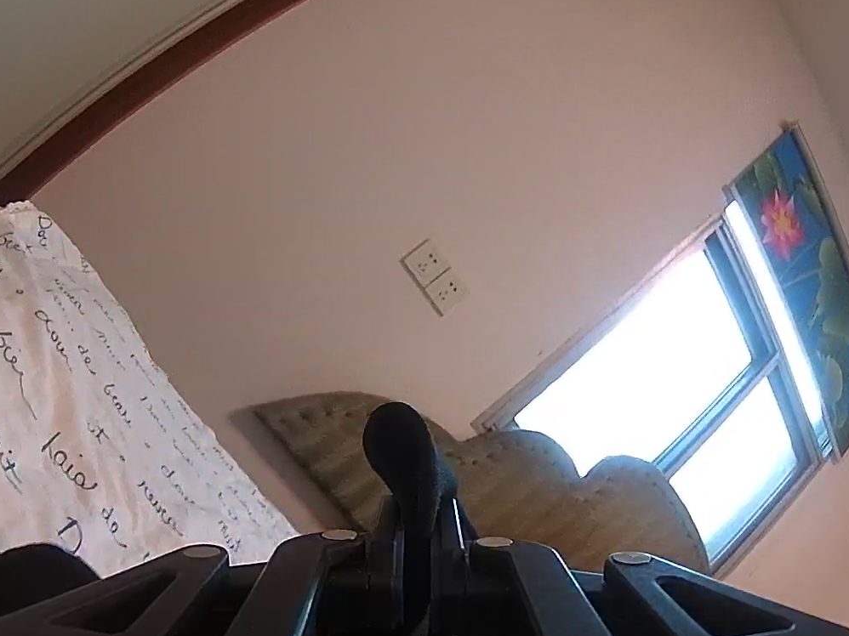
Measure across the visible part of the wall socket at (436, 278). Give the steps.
Real size: about 17.6 cm
Endpoints: (414, 248), (455, 304)
Size in pixels = sqrt((455 - 414)^2 + (304 - 248)^2) = 69 px
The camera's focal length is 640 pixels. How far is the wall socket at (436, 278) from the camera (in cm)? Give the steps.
Depth = focal length * real size / size in pixels = 640 * 17.6 / 69 = 163.2 cm
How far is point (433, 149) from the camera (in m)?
1.542
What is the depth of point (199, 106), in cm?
135.8
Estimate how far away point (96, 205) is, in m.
1.318
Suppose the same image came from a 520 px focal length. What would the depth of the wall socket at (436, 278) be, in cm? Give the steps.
Depth = focal length * real size / size in pixels = 520 * 17.6 / 69 = 132.6 cm
